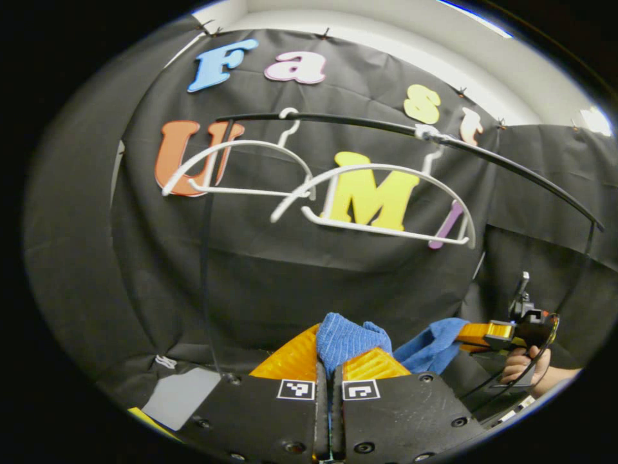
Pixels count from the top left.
Range to the point at [253, 378] (cm)?
Answer: 6.3cm
How far does the camera sit from the blue garment at [346, 338] (cm)?
Answer: 10.5cm
does the point at [241, 237] sit further than 110cm away from the lens
Answer: Nope
Please report the distance between the lens and the point at [300, 154]. Answer in cm.
Answer: 60.3cm
What is the true 3D distance from the point at [241, 237] to the blue garment at [346, 338] (cm)?
Answer: 58.0cm
